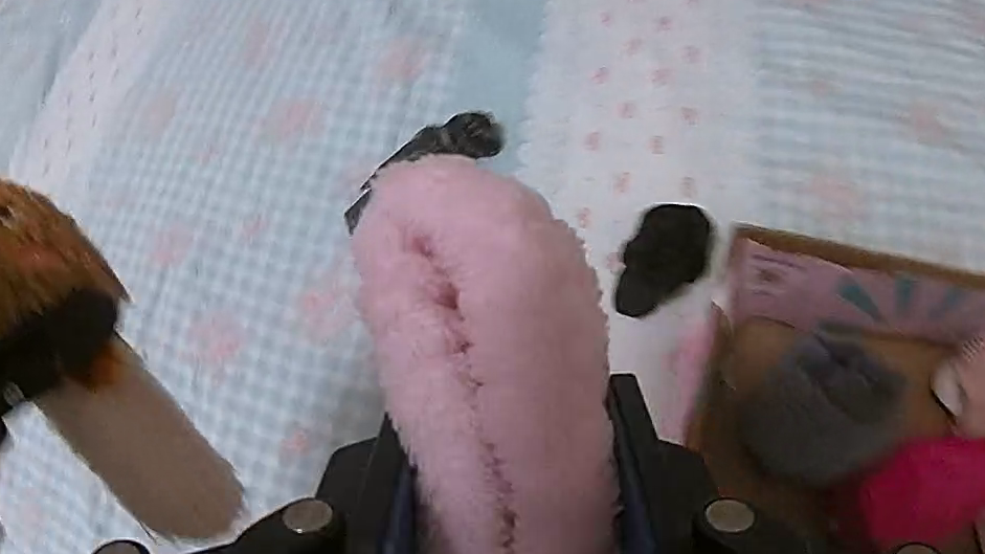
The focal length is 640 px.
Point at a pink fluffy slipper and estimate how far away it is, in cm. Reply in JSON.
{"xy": [489, 405], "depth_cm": 8.5}
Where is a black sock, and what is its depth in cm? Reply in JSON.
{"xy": [663, 251], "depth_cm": 36.2}
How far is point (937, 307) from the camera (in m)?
0.29
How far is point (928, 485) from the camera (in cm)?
25.1
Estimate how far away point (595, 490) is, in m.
0.09
